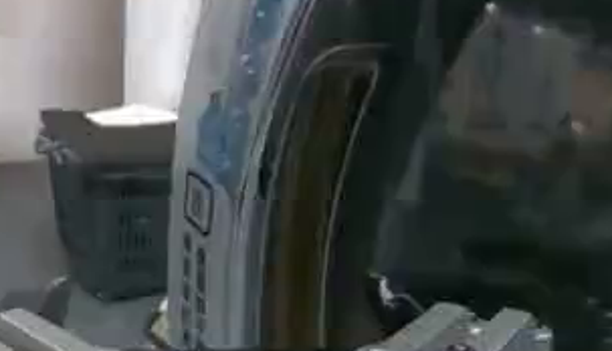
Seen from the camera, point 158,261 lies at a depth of 183.3 cm.
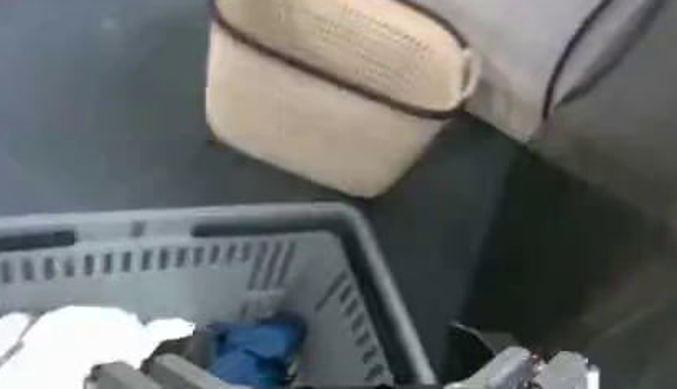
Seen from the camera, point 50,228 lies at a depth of 43.4 cm.
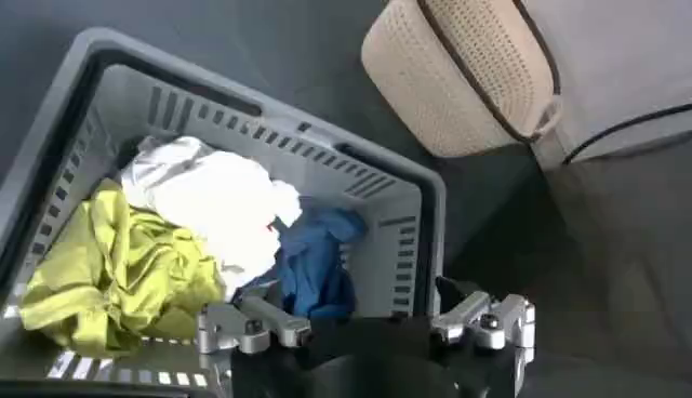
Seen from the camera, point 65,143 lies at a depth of 31.5 cm.
